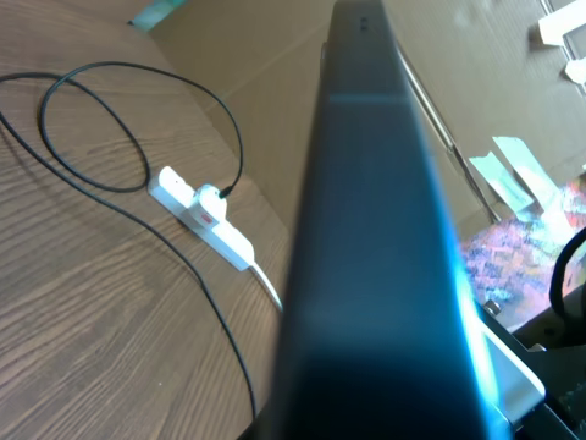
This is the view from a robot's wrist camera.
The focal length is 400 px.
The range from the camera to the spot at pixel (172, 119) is 0.782 metres.
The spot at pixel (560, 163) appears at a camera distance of 0.861 metres.
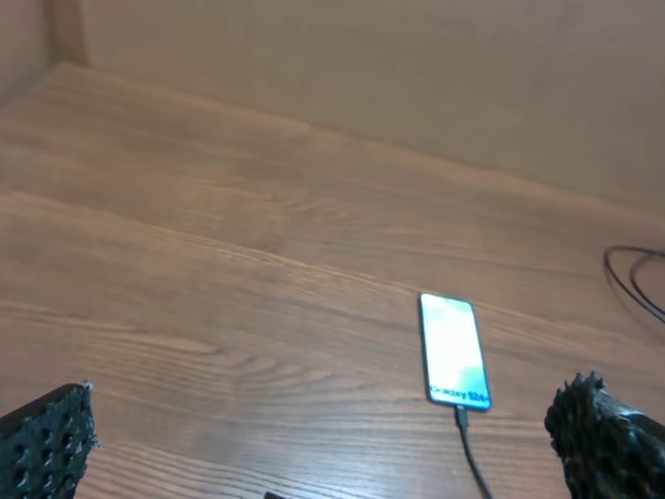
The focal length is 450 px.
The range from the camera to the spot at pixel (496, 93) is 0.824 metres.
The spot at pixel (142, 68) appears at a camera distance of 0.834 metres.
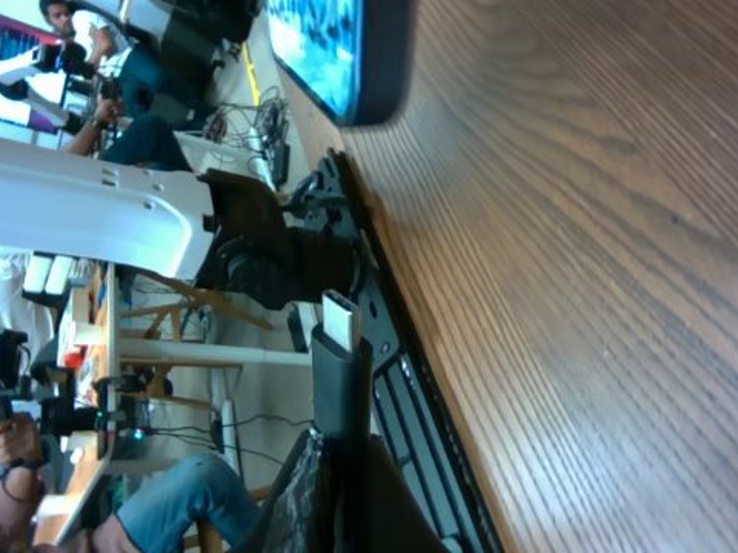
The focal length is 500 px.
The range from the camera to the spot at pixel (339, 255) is 0.409 metres.
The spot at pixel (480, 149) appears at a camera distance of 0.378 metres.
